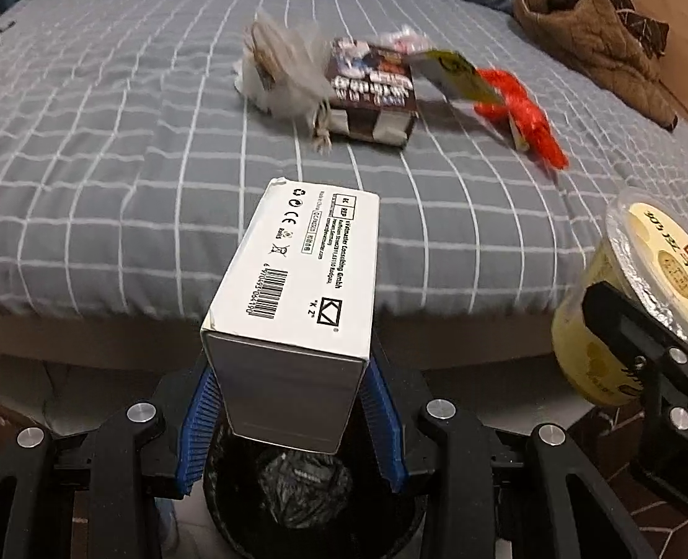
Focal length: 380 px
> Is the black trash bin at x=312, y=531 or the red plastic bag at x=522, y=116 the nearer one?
the red plastic bag
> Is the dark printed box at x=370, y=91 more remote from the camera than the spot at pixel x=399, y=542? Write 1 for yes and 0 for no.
0
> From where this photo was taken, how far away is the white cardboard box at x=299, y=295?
approx. 9.4 centimetres
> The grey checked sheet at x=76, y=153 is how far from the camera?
approx. 27.6 centimetres
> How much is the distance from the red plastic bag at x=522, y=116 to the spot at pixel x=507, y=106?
approx. 2.3 centimetres
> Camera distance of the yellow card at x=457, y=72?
approx. 35.4 centimetres
